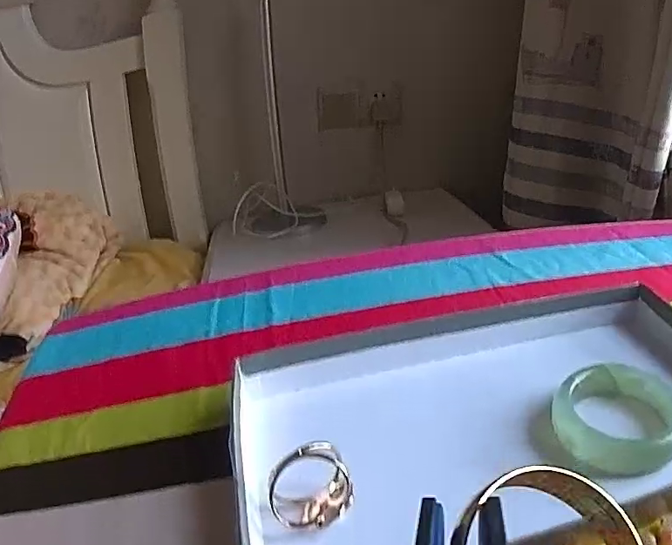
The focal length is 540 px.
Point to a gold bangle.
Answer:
(573, 539)

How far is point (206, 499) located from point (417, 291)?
0.814 feet

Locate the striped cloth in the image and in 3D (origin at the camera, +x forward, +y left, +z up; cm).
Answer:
(116,421), at (33.4, 15.3, -9.1)

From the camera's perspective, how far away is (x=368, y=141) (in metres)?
1.143

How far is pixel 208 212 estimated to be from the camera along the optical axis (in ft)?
3.750

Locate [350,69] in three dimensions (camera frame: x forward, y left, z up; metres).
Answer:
(1.075, -0.013, 0.427)

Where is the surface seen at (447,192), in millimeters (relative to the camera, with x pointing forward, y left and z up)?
(1166, -239, 179)

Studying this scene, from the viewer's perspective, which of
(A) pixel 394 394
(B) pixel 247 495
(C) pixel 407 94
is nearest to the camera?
(B) pixel 247 495

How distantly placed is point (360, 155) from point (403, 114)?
0.128 m

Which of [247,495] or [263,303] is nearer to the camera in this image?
[247,495]

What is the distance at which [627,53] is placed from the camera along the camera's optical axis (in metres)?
0.738

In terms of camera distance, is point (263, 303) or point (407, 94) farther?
point (407, 94)

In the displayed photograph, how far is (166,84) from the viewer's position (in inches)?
38.79

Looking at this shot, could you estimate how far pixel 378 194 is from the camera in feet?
3.888

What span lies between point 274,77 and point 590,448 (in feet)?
3.092

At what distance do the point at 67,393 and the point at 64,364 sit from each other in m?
0.048

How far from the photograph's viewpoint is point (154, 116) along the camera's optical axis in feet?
3.299

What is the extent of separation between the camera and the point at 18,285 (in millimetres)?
787

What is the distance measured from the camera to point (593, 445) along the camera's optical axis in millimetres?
234
